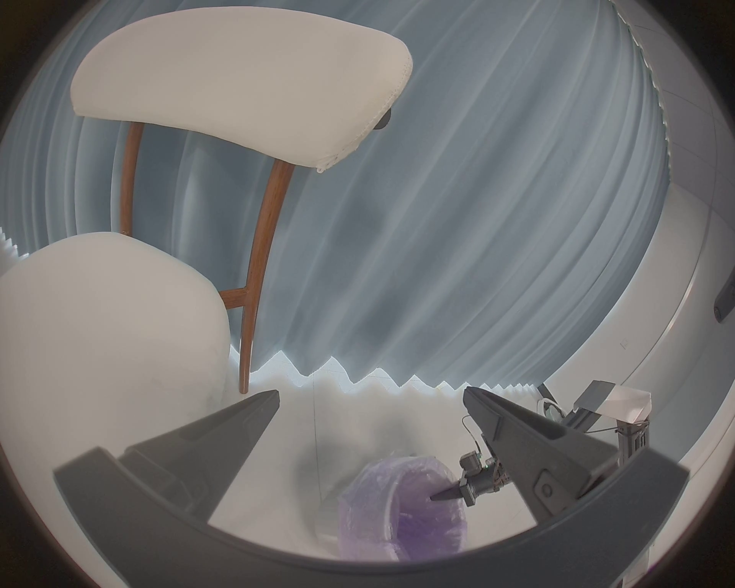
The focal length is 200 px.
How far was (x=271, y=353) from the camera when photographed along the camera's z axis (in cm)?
57.9

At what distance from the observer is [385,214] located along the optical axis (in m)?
0.363

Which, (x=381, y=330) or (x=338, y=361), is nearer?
(x=381, y=330)

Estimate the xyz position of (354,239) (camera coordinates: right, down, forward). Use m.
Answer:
(-0.027, -0.117, 0.412)

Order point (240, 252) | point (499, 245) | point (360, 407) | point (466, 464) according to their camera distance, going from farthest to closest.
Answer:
point (360, 407) > point (499, 245) > point (240, 252) > point (466, 464)

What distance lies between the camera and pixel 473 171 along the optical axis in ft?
1.245

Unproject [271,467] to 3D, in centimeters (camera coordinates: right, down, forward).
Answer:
(-24.2, 44.0, 37.0)

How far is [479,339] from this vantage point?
0.703 m

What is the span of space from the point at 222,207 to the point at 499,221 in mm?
681

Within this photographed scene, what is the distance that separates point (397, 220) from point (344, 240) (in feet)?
0.416

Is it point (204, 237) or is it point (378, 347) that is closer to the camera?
point (204, 237)

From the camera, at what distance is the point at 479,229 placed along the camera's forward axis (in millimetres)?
411

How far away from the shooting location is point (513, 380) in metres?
1.154

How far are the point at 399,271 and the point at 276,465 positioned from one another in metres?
0.614

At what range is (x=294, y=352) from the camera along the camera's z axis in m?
0.574

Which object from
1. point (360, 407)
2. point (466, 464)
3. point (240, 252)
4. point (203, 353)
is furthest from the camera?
point (360, 407)

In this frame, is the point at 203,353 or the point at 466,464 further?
the point at 466,464

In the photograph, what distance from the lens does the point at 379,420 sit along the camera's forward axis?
0.642m

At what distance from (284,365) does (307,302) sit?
0.285m

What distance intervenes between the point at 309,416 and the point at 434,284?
532mm

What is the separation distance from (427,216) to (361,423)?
2.184ft

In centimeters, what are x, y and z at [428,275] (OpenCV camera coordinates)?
(15.7, -4.8, 49.0)

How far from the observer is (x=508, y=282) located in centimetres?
57.2
